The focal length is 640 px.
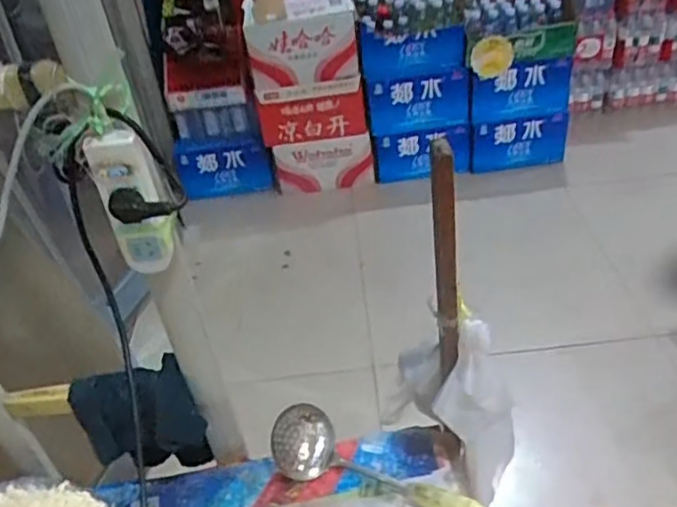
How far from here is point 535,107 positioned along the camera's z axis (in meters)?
2.771

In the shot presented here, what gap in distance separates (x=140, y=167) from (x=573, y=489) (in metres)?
1.314

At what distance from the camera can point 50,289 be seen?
4.298ft

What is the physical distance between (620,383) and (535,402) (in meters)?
0.239

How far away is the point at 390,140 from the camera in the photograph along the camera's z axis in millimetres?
2433

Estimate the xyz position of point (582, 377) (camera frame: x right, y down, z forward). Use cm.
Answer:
(64.9, 33.1, 169.7)

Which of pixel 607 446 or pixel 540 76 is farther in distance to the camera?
pixel 540 76

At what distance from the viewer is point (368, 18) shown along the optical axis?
211.5cm

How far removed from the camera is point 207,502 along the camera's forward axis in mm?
957

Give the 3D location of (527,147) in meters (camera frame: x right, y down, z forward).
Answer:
(0.784, -0.440, 2.648)

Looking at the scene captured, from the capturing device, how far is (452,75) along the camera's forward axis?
7.695ft

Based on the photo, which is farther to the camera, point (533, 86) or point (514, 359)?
point (533, 86)

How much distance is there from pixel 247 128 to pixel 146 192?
1.813 meters

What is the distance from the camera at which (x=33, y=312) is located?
1.339 meters

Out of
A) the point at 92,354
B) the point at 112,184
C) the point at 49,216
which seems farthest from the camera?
the point at 92,354

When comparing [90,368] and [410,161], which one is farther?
[410,161]

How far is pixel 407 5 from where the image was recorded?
2303 mm

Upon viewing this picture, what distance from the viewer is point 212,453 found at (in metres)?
1.015

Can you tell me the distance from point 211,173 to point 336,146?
500 millimetres

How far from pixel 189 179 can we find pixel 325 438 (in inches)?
67.77

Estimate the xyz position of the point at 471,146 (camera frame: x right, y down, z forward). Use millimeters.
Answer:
(502, -406, 2424)

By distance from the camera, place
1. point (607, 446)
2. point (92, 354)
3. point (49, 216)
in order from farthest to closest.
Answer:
point (607, 446) → point (92, 354) → point (49, 216)

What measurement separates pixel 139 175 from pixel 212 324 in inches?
56.56
